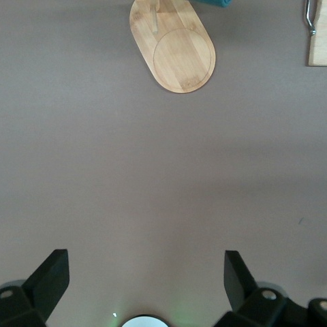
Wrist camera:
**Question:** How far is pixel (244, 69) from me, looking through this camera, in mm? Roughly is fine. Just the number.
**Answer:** 563

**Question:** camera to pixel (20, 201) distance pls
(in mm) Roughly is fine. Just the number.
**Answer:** 620

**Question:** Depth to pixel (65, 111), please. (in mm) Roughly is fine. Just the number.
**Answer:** 580

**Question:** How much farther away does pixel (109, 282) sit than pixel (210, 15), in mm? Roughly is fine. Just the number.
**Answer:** 117

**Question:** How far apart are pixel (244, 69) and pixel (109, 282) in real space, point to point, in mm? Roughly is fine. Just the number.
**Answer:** 596

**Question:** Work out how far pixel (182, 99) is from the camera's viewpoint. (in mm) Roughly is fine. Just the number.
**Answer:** 575

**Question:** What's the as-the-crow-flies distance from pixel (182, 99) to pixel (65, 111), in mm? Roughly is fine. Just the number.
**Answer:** 257

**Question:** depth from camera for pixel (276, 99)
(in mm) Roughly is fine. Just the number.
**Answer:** 574

